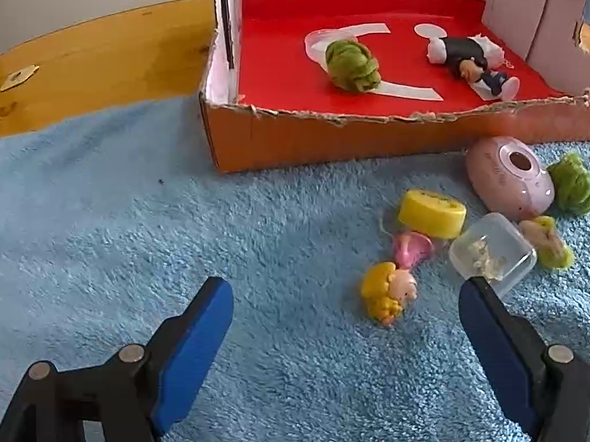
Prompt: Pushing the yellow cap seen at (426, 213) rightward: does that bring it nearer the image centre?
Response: no

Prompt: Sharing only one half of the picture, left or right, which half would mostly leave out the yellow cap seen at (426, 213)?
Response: left

